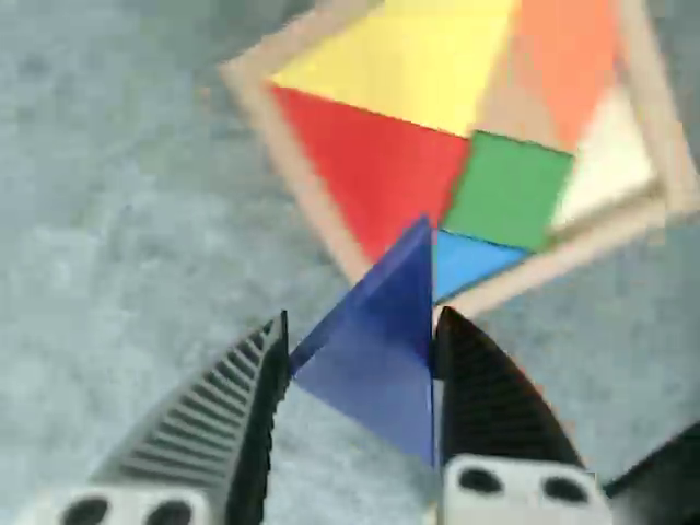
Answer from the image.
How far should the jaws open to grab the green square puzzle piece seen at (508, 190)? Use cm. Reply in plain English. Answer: 3.6 cm, roughly.
